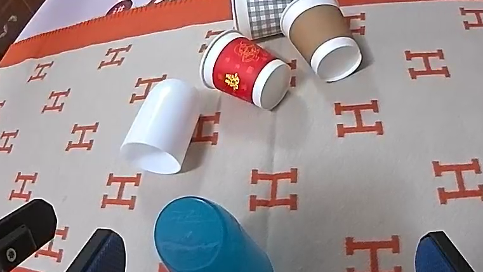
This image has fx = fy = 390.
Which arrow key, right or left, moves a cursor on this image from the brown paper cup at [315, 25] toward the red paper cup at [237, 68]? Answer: left
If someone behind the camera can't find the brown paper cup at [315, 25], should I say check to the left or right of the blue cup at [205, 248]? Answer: right
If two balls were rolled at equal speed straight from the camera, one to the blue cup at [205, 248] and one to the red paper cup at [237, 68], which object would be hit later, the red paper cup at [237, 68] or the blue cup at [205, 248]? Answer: the red paper cup
